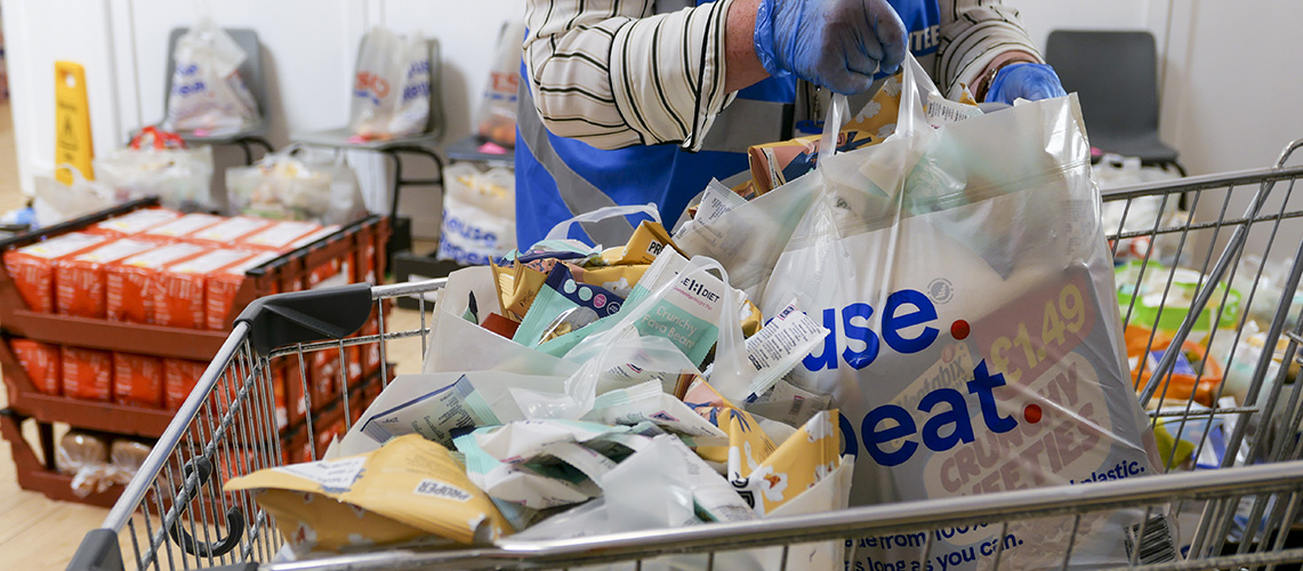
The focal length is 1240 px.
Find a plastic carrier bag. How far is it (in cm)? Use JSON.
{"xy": [296, 187], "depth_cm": 330.4}
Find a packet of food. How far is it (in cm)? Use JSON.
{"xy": [377, 499], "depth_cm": 88.8}
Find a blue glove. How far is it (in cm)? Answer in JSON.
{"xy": [1024, 83], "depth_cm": 137.9}
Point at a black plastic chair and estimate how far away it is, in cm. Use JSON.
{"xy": [396, 150], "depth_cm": 382.3}
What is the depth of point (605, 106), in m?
1.34
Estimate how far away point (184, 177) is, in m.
3.27
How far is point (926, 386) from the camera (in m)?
1.06
